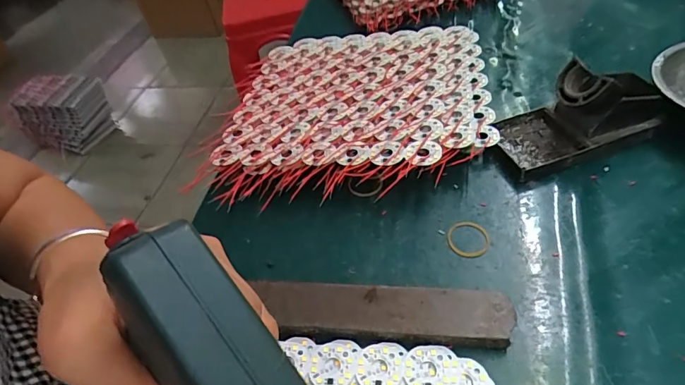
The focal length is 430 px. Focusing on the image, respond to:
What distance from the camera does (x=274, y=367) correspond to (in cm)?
12.7

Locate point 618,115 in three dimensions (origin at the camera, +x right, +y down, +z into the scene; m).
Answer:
(0.235, -0.065, 0.368)

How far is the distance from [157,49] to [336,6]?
1.647 metres

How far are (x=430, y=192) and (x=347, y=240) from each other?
0.083 metres

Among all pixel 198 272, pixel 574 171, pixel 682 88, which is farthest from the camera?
pixel 682 88

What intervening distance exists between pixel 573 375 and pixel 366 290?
13.8 centimetres

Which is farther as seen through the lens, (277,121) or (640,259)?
(277,121)

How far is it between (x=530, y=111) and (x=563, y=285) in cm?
18.8

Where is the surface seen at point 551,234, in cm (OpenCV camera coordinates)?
(16.2, 3.3, 33.4)

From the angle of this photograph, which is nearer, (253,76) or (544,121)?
(544,121)

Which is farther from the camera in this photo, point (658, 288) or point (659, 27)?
point (659, 27)

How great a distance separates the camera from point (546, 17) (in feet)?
1.847

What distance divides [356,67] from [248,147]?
151 millimetres

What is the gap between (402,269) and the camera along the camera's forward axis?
33.3 cm

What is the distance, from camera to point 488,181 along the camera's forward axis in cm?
38.4

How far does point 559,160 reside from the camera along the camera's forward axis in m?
0.370

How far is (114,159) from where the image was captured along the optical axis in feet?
5.243

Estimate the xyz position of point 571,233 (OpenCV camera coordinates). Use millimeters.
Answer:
(176, 32, 331)

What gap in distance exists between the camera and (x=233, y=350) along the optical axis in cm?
12.5

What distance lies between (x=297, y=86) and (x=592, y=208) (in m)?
0.306

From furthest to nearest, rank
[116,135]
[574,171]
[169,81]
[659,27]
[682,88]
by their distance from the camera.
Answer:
[169,81]
[116,135]
[659,27]
[682,88]
[574,171]

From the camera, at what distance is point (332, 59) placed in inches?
19.30

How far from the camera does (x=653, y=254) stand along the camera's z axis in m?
0.310
